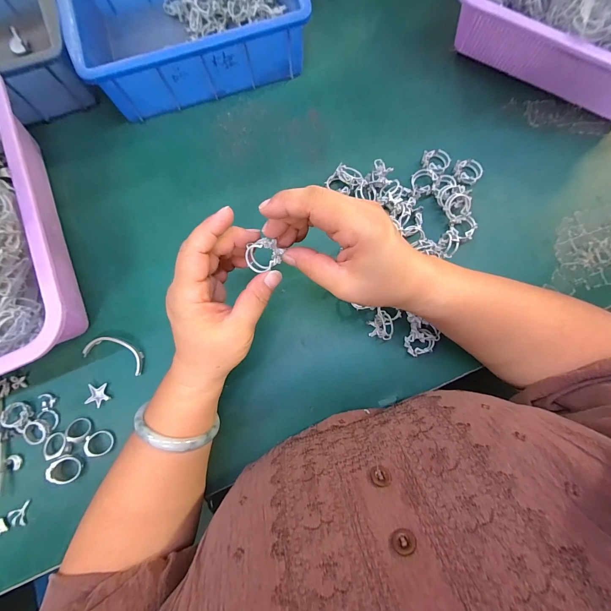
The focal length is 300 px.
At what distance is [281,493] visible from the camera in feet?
0.66

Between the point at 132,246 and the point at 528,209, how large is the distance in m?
0.44

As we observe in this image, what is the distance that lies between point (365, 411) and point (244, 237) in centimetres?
19.5

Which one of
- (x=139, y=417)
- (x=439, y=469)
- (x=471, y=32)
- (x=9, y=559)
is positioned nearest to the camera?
(x=439, y=469)

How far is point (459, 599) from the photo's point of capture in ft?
0.46

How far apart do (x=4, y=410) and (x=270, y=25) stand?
474 mm

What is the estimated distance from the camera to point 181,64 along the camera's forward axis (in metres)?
0.32

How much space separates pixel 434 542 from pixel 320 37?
0.52 metres

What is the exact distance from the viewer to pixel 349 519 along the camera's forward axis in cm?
17.8

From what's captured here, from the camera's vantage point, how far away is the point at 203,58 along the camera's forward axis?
31.8 cm

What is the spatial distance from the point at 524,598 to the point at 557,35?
0.43 m

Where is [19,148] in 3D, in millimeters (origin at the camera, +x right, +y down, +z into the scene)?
(-261, -144, 275)

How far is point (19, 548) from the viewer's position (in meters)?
0.29

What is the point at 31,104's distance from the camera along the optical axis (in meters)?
0.34

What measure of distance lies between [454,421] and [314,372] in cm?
14.0

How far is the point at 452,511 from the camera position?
6.63 inches

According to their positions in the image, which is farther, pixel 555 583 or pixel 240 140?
pixel 240 140

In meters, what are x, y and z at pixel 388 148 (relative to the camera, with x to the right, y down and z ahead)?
(0.097, -0.182, 0.349)

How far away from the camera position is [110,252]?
1.118 ft

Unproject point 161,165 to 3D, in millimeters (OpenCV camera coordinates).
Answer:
(-171, -166, 358)

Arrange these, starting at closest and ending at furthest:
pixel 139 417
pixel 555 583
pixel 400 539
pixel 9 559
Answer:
pixel 555 583
pixel 400 539
pixel 139 417
pixel 9 559

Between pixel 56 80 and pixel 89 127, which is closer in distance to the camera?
pixel 56 80

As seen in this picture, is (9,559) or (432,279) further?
(9,559)
